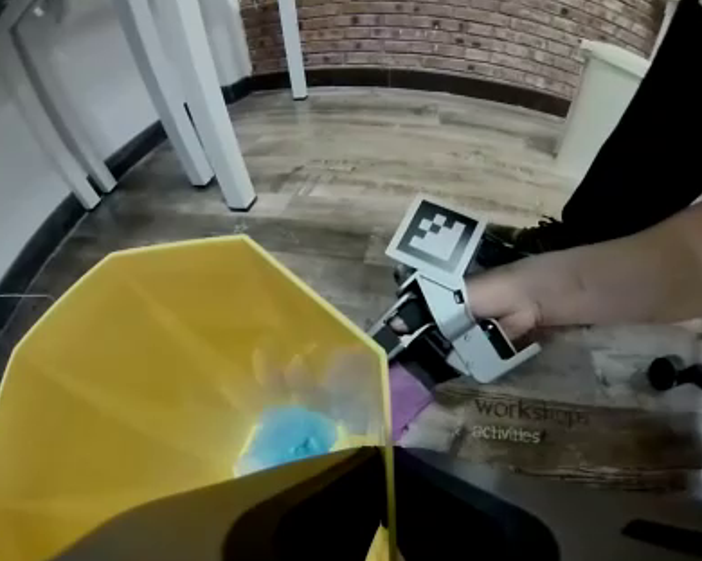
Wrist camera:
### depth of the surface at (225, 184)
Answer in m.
About 0.593 metres

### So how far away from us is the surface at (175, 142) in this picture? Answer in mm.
About 639 millimetres

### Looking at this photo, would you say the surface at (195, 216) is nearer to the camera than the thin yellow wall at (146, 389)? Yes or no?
No

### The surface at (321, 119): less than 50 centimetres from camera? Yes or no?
No

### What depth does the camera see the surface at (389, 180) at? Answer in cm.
About 67.8 centimetres

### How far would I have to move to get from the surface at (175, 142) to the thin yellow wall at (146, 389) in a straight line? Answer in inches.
About 28.8 inches

